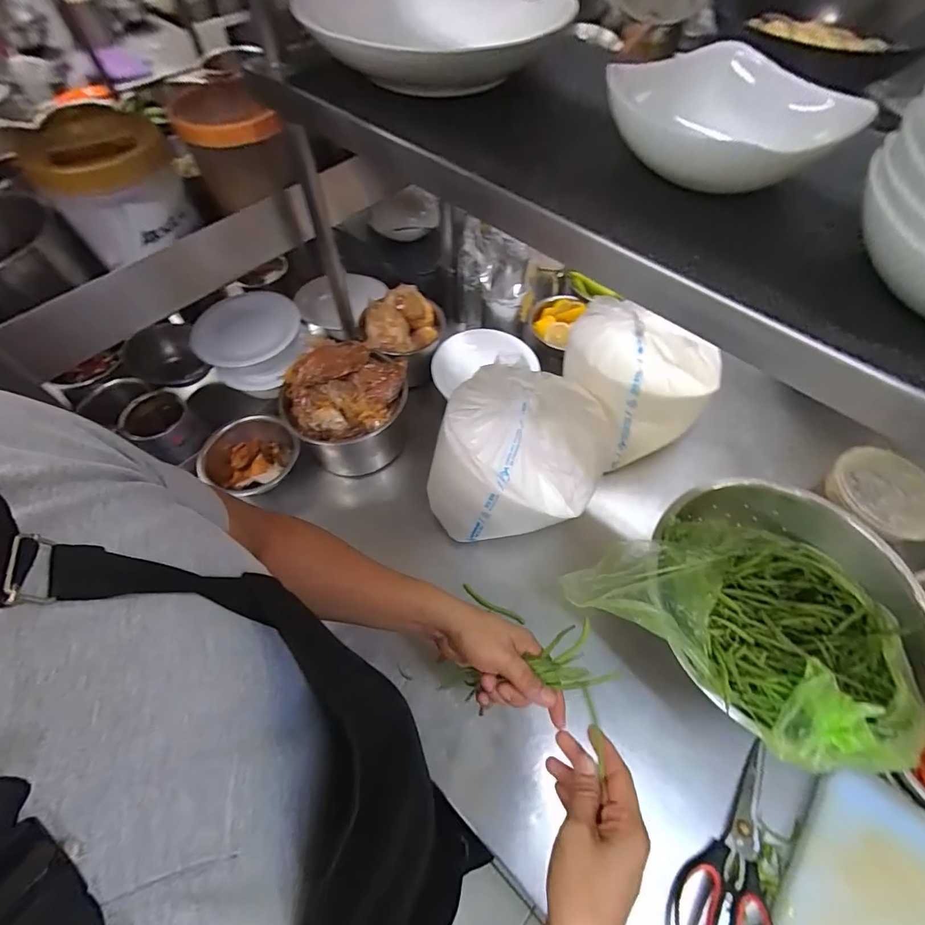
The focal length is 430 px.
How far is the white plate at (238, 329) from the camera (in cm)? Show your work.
Opposite edges: (189, 344), (301, 316)
True size: about 21.5 cm
Apparent size = sqrt((301 - 189)^2 + (344 - 316)^2) = 115 px
Distance from the camera = focal length * true size / apparent size = 430 * 21.5 / 115 = 80.4 cm
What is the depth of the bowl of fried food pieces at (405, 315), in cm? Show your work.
Opposite edges: (362, 319), (439, 319)
True size: about 13.9 cm
Apparent size = 439 - 362 = 77 px
Distance from the camera = focal length * true size / apparent size = 430 * 13.9 / 77 = 77.6 cm
